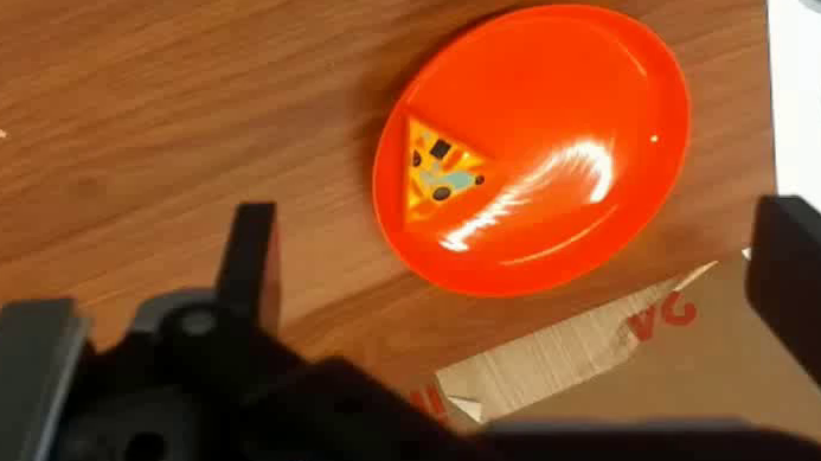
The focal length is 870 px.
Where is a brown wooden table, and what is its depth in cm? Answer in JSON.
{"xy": [138, 66], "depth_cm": 42.9}
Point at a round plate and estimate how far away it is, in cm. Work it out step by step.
Pixel: (551, 77)
Edges: (410, 270), (651, 29)
Apparent size = sqrt((651 - 410)**2 + (270 - 29)**2) = 341 px
Real size ~ 19.0 cm
Depth = focal length * real size / apparent size = 870 * 19.0 / 341 = 48.5 cm
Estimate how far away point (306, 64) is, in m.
0.450
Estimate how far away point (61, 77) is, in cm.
42.2
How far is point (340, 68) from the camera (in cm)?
45.6
